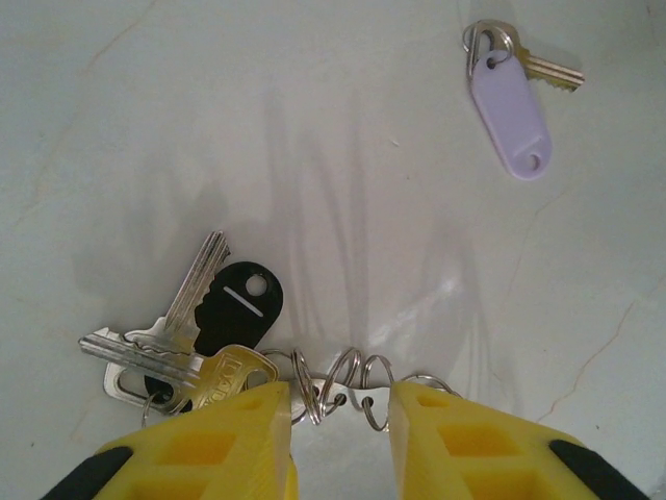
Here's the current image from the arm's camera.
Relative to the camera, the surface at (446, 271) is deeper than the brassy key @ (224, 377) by 0.03 m.
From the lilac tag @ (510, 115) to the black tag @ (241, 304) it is 0.12 m.
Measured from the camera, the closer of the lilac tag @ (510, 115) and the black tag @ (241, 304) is the black tag.
